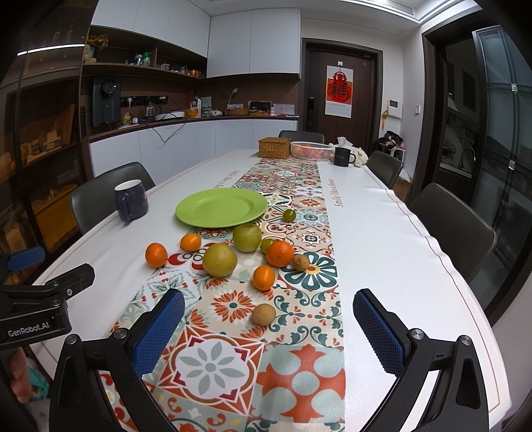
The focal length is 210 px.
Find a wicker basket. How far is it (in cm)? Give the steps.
Position in the image: (270, 147)
Endpoints: (259, 147), (290, 148)
Apparent size = sqrt((290 - 259)^2 + (148 - 147)^2) = 31 px
Actual size ≈ 16.8 cm
Distance from the camera = focal length * actual size / apparent size = 210 * 16.8 / 31 = 113.8 cm
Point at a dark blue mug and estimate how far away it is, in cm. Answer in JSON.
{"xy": [130, 194], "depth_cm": 40.9}
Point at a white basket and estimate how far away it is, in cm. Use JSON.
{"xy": [303, 150], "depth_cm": 106.5}
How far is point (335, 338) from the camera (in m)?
0.21
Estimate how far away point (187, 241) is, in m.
0.33
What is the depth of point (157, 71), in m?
1.18
